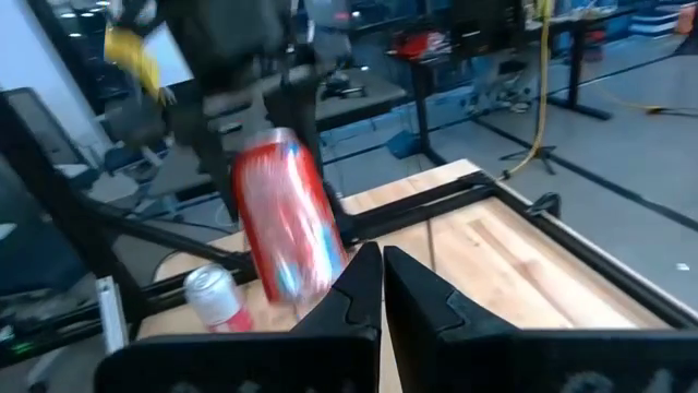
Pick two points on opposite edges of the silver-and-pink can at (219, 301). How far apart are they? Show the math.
Physical size ≈ 5.9 cm
Edge pixels: (196, 312), (235, 294)
Size in the image = √((235 - 196)² + (312 - 294)²) = 43 px
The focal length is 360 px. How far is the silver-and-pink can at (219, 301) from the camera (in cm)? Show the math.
Depth = focal length · physical size / size in the image = 360 · 5.9 / 43 = 49.4 cm
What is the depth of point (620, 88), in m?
3.314
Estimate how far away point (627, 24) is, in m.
4.146
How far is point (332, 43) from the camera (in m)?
0.281
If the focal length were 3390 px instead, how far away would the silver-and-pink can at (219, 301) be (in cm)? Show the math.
Depth = focal length · physical size / size in the image = 3390 · 5.9 / 43 = 465.1 cm
